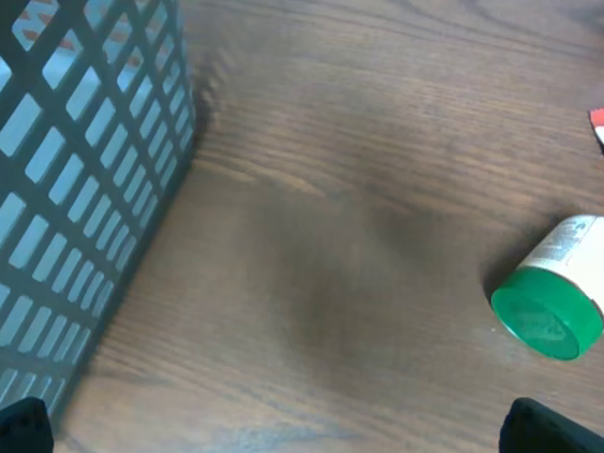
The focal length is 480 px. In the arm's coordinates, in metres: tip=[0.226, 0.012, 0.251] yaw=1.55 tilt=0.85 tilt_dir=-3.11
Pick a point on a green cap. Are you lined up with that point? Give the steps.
Green cap: pixel (543, 308)
Where the gripper would land if it went straight down: (290, 443)
Gap right in the picture ≈ 0.161 m
Gap up in the picture ≈ 0.080 m
Picture right, in the arm's axes = (cos(yaw), sin(yaw)) = (cos(1.55), sin(1.55)) = (0.021, 1.000)
Picture up, in the arm's axes = (-sin(yaw), cos(yaw)) = (-1.000, 0.021)
Move = gap right × picture right + gap up × picture up = 0.161 × (0.021, 1.000) + 0.080 × (-1.000, 0.021) = (-0.077, 0.163) m
Target = tip + move = (0.226, 0.012) + (-0.077, 0.163) = (0.149, 0.175) m
Length of the move = √((-0.077)² + 0.163²) = 0.180 m
Lined up (within 0.02 m)? 0.180 ≥ 0.02, so no
